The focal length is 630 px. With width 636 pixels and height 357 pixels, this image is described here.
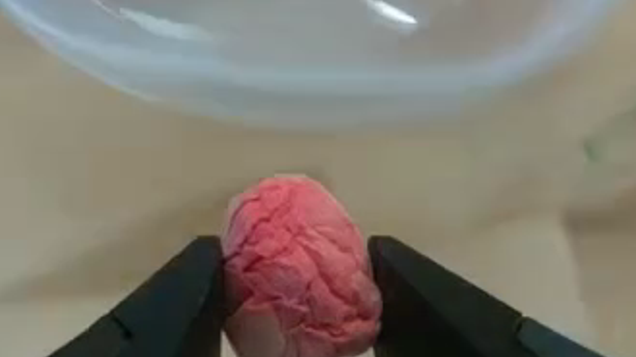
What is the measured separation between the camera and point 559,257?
0.208m

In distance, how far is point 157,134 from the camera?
0.186 meters

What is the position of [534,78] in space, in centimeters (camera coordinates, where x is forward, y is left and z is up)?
(19.9, -6.6, 3.1)

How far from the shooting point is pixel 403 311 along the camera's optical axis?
8.9 centimetres

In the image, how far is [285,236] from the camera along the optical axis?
0.309 ft

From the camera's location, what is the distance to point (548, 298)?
0.210 meters

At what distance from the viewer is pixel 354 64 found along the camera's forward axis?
0.627 ft

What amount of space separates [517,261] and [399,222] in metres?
0.040

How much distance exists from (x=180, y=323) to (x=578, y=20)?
17.2cm

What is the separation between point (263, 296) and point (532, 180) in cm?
13.6

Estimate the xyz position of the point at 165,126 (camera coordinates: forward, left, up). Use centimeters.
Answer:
(18.6, 4.7, 1.6)

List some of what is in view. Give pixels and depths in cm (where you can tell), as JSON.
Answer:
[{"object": "clear tupperware", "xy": [300, 20]}, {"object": "wrinkled pink toy fruit", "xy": [298, 242], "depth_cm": 9.4}]

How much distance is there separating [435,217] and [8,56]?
139 mm

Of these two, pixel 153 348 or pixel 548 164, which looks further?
pixel 548 164

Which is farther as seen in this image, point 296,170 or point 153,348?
point 296,170

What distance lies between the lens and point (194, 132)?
0.187 meters

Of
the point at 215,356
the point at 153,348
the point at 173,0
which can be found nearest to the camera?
the point at 153,348

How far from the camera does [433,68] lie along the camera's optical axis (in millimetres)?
194
